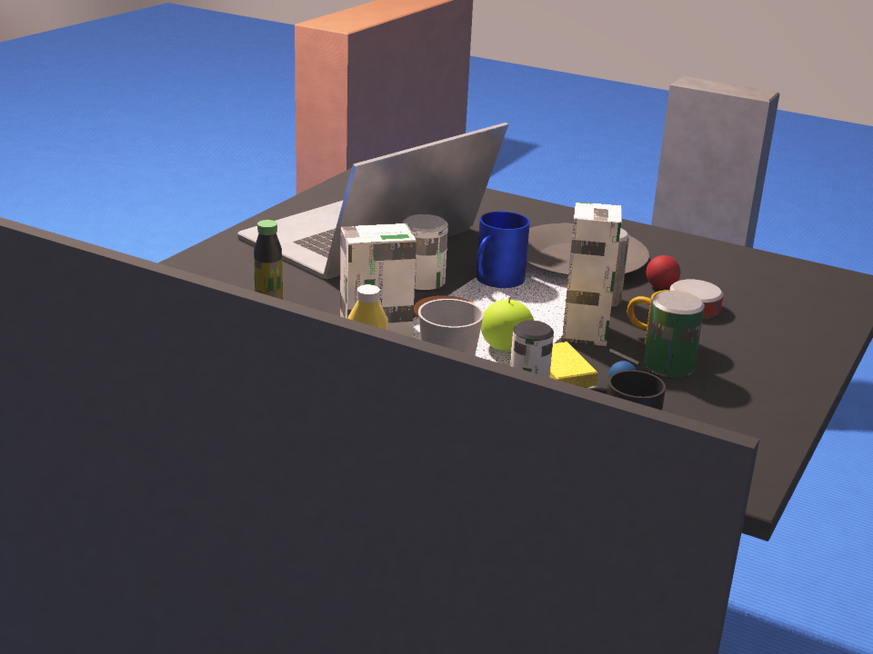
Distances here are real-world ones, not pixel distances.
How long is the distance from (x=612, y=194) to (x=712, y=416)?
10.552 feet

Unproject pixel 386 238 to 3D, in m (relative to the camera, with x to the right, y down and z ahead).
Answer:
(-0.073, -0.129, 1.734)

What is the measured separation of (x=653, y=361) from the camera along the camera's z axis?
1.726m

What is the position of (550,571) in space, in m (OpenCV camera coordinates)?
(0.121, 0.259, 1.266)

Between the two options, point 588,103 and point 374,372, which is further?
point 588,103

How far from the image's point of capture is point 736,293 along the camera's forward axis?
2.006 meters

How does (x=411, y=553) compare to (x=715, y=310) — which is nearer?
(x=411, y=553)

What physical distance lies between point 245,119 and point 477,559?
4415 millimetres

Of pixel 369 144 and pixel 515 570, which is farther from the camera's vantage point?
pixel 369 144

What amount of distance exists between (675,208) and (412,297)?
1.410 m

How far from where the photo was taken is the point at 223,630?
1577 mm

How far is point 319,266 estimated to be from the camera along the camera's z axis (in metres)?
2.001

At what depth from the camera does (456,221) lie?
215.7 cm

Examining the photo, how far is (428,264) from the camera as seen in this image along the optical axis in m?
1.934

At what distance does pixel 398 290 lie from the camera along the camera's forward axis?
5.789 feet

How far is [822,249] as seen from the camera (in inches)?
171.08

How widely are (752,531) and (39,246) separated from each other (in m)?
0.934

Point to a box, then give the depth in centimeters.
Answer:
[591,273], 176.2 centimeters
